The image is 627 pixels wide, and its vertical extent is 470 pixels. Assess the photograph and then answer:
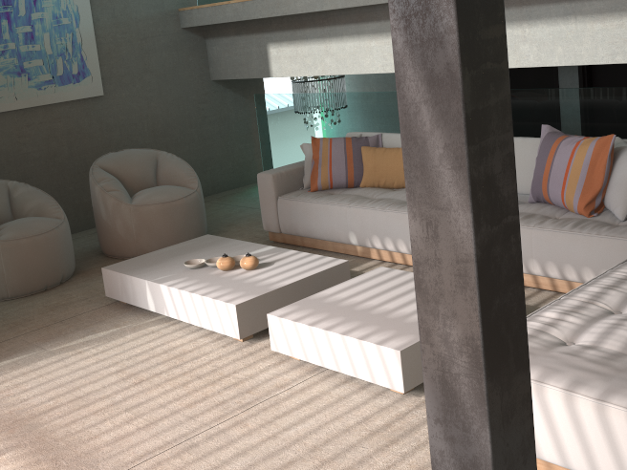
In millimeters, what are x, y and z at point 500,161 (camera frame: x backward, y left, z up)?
(-1286, -282, 111)

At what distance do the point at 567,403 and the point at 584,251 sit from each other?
195 centimetres

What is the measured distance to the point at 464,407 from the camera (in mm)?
1361

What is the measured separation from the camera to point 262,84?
9225 mm

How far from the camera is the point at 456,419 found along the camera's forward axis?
54.4 inches

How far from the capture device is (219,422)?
3.87 metres

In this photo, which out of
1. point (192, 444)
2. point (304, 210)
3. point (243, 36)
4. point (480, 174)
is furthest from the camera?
point (243, 36)

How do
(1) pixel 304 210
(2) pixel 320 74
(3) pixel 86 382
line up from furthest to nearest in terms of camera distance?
(2) pixel 320 74 → (1) pixel 304 210 → (3) pixel 86 382

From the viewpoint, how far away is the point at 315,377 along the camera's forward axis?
422 cm

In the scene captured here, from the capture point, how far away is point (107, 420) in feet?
13.1

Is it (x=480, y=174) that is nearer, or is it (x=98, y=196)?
(x=480, y=174)

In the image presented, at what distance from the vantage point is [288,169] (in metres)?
6.65

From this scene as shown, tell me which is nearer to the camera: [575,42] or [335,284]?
[335,284]

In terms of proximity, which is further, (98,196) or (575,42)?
(98,196)

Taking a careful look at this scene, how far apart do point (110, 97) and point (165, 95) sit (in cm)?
63

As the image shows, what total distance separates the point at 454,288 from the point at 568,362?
1998mm

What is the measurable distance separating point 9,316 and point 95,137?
8.75 feet

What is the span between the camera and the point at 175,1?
8.31 meters

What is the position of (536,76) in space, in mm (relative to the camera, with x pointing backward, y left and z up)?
(-8049, -2128, 1511)

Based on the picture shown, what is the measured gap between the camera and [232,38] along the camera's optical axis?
831 centimetres

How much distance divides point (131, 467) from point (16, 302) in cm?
278

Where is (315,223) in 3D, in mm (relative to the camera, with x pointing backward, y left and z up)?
(-6284, -17, 91)

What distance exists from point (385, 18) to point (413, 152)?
582 centimetres
